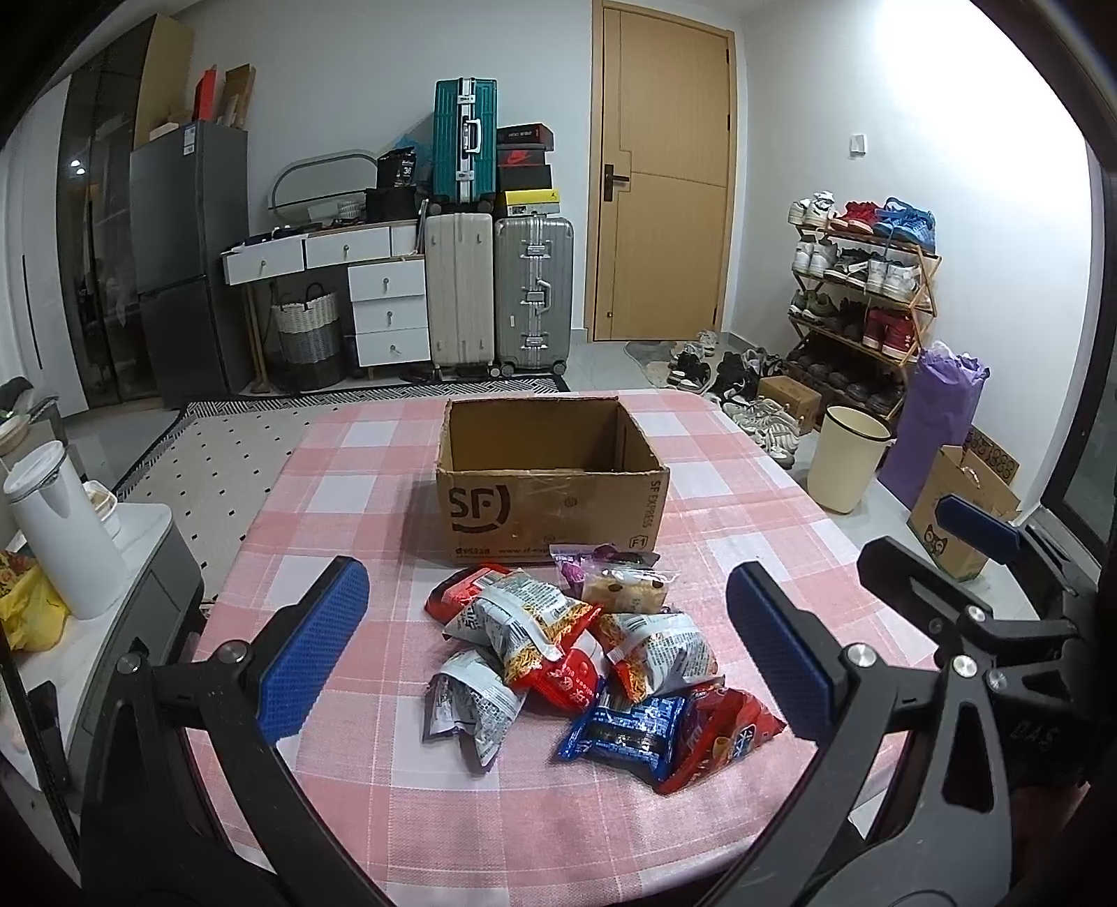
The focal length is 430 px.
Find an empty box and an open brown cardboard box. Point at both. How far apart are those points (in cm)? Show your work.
Empty box: pixel (551, 475), depth ≈ 43.1 cm
Open brown cardboard box: pixel (551, 516), depth ≈ 45.6 cm
Offset in the image plane ≈ 4.6 cm
Depth offset = 45.6 - 43.1 = 2.5 cm
Total distance = √(offset in the image plane² + depth offset²) = √(4.6² + 2.5²) = 5.2 cm
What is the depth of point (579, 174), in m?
2.838
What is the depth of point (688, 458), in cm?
73.3
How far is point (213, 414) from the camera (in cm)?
205.9
